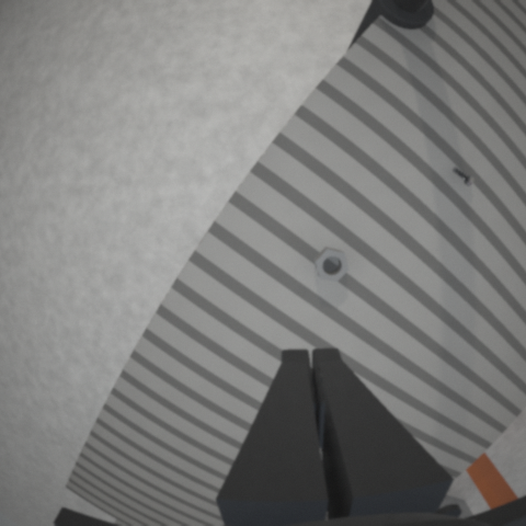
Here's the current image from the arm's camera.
the bolt sideways distance from gripper = right by 9 inches
the nut horizontal offset from tool tip = right by 2 inches
the spot at [484, 220] sideways correction = right by 11 inches
left/right shift for the spot at [379, 247] = right by 5 inches
Cam view up-or-down from the gripper axis for the bolt = up
jaw tip to the spot at [247, 323] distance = 13 inches
the bolt along-axis offset from the gripper tips = 12 inches
